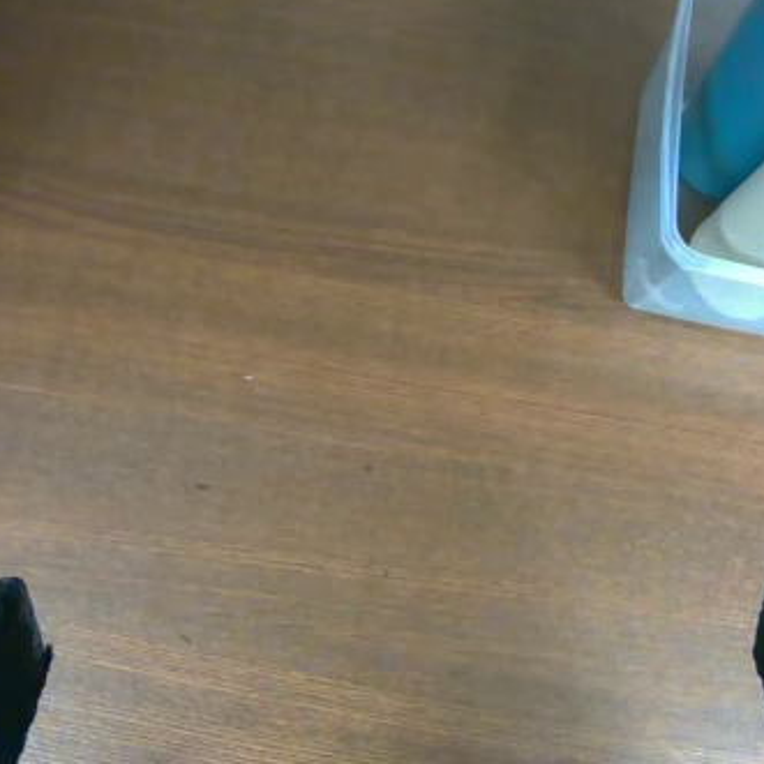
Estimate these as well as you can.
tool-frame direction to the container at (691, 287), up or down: Down.
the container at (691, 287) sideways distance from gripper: 14.8 cm right.
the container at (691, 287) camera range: 39.1 cm.
